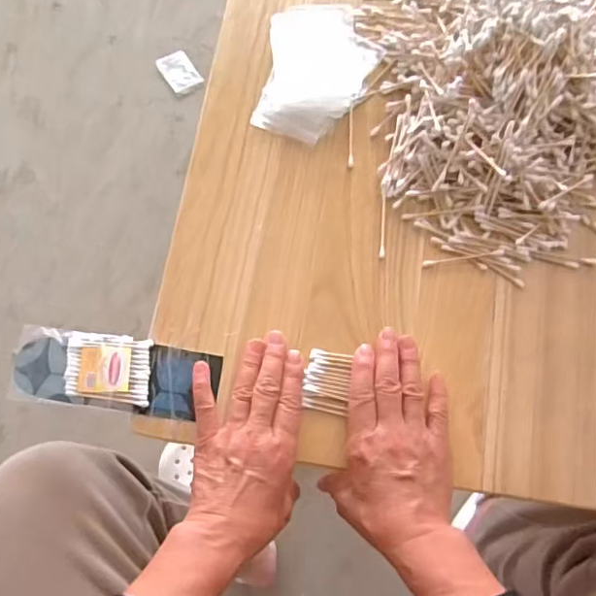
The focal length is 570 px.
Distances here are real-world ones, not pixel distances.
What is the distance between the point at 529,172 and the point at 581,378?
0.611 feet

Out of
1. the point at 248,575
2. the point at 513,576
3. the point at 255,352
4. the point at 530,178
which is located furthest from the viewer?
the point at 248,575

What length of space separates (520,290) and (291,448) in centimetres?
25.4

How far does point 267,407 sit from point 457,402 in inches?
6.42

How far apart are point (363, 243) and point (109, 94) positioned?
2.939 feet

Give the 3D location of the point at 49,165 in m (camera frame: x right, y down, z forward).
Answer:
(-0.494, -0.256, 1.152)

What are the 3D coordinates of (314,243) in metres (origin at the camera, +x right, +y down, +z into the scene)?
(0.013, -0.047, 0.537)

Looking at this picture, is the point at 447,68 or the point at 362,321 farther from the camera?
the point at 447,68

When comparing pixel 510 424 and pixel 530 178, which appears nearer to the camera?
pixel 510 424

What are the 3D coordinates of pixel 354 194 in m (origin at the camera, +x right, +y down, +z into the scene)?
(0.052, -0.093, 0.559)

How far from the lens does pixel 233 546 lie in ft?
1.235

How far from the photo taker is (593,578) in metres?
0.472

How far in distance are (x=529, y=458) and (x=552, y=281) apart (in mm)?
164

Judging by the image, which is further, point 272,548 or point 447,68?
point 272,548

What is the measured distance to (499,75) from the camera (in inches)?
21.82

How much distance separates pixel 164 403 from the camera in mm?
463

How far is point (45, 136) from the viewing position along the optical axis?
1175mm

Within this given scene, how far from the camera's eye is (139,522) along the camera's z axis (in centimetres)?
49.2

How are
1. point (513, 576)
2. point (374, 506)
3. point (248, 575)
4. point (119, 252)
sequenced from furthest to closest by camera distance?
1. point (119, 252)
2. point (248, 575)
3. point (513, 576)
4. point (374, 506)

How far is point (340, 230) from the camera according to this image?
0.543m

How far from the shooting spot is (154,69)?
1251mm

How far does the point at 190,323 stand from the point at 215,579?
219mm

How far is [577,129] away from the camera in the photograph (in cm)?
56.9
